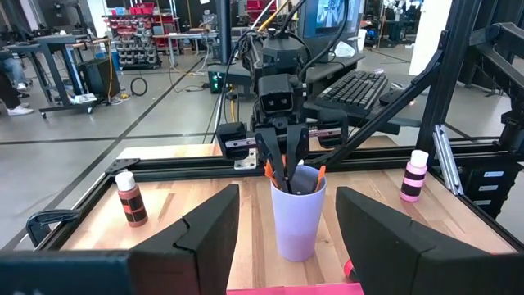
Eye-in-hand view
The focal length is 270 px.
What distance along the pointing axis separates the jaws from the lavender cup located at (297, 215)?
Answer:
Around 20.1 centimetres
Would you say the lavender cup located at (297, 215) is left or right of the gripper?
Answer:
Right
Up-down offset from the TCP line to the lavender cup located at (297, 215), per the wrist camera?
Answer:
Down: 14.3 centimetres
